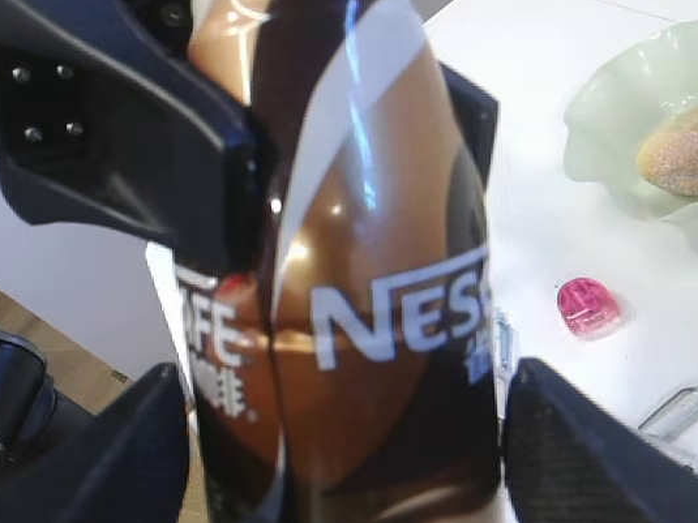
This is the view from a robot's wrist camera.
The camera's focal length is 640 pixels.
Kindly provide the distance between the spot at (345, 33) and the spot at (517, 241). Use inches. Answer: 19.4 inches
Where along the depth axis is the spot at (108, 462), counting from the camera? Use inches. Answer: 3.3 inches
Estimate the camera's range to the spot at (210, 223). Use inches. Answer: 3.8 inches
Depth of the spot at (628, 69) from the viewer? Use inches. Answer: 21.7 inches
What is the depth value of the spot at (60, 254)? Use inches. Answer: 51.0 inches
